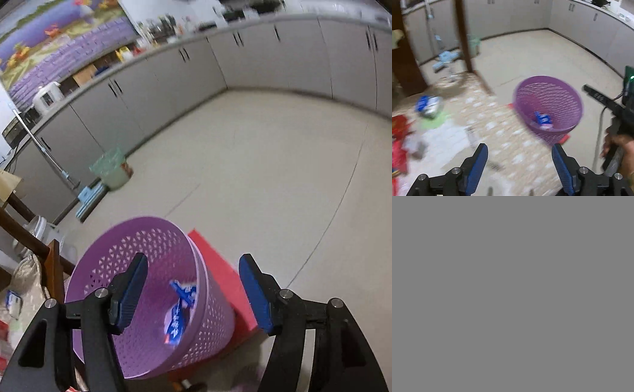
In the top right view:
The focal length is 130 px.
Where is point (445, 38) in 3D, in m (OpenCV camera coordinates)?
(-0.817, -0.742, 1.236)

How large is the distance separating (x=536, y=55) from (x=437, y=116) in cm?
128.5

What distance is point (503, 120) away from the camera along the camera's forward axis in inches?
11.21

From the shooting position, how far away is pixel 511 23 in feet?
5.40

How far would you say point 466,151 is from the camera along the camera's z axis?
236 millimetres

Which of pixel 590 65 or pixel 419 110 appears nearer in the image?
pixel 419 110

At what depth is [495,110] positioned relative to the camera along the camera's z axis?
30.2cm

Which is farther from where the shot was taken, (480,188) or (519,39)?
(519,39)

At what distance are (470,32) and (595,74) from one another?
5.278 ft

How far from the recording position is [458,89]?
36.0 cm

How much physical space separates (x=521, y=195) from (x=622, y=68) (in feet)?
6.29

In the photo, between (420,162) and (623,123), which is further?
(420,162)

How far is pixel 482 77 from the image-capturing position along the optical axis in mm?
1072

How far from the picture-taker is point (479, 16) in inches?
51.22

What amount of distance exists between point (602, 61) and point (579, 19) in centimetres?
73.5

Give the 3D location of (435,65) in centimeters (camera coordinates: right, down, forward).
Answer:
(-81.3, -37.1, 111.4)

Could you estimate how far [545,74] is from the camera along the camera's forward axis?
3.707 ft

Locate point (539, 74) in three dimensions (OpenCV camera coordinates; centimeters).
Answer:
(24.2, -22.4, 112.6)

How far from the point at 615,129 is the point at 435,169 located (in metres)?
0.40

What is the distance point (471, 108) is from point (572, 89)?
323mm

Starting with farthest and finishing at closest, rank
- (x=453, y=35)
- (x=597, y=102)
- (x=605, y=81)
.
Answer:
(x=453, y=35) > (x=605, y=81) > (x=597, y=102)

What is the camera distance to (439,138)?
9.90 inches

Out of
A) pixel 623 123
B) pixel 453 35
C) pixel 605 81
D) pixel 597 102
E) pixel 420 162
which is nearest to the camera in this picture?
pixel 623 123
